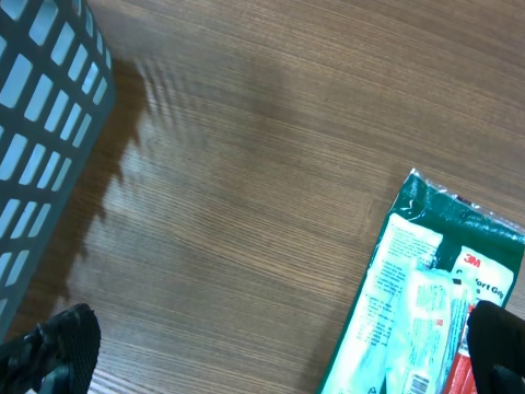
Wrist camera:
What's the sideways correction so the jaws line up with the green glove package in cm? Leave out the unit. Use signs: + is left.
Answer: -14
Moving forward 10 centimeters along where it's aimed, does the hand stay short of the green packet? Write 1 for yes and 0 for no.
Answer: 1
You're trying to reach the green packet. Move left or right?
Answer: right
